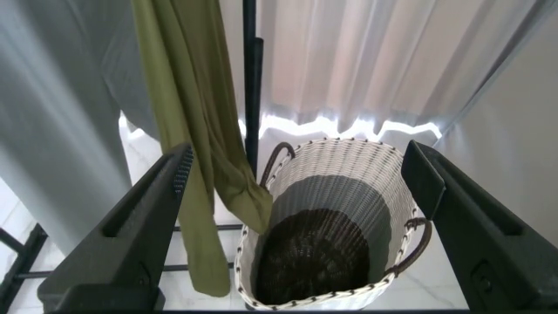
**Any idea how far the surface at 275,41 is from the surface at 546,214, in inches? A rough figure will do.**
Approximately 45 inches.

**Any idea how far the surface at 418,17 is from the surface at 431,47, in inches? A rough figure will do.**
Approximately 7 inches.

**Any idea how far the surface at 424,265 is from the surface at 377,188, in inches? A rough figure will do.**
Approximately 17 inches.

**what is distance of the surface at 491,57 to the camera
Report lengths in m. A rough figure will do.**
About 1.24 metres from the camera.

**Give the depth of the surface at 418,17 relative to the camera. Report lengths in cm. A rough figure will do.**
I'd say 110 centimetres.

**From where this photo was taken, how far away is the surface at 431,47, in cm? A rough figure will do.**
Looks like 121 centimetres.

